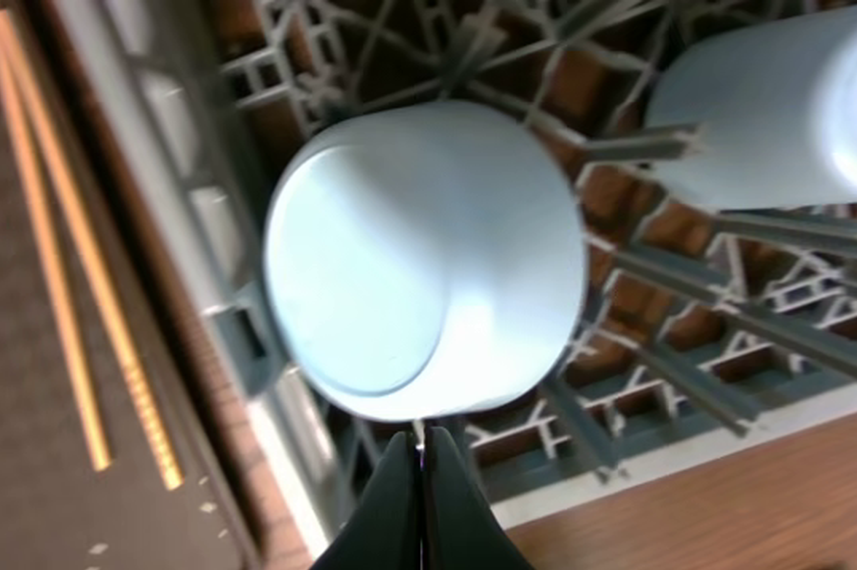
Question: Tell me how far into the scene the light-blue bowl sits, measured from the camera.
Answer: 14.9 centimeters

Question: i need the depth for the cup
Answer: 15.2 centimeters

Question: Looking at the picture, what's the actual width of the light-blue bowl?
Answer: 11.0 centimeters

